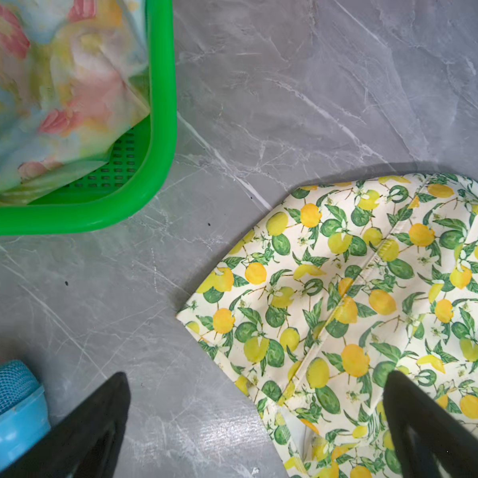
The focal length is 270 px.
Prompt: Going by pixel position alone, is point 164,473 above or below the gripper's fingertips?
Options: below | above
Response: below

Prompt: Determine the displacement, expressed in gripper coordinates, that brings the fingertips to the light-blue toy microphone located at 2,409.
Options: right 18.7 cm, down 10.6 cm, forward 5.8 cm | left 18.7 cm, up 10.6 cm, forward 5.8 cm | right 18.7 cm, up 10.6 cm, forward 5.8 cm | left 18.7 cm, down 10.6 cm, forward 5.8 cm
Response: left 18.7 cm, down 10.6 cm, forward 5.8 cm

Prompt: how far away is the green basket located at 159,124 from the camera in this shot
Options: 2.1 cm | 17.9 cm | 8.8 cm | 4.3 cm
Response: 17.9 cm

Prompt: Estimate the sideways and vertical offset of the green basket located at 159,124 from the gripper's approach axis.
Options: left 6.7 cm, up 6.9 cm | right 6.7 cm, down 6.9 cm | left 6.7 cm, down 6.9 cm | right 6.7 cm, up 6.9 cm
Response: left 6.7 cm, up 6.9 cm

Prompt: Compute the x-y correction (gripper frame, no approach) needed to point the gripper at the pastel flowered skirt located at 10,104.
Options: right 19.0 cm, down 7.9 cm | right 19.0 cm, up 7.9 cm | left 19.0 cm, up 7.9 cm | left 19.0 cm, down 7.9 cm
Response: left 19.0 cm, up 7.9 cm

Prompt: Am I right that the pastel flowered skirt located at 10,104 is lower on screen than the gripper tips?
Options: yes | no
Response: no

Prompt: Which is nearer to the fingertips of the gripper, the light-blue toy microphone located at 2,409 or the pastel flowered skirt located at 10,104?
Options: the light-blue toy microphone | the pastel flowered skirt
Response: the light-blue toy microphone

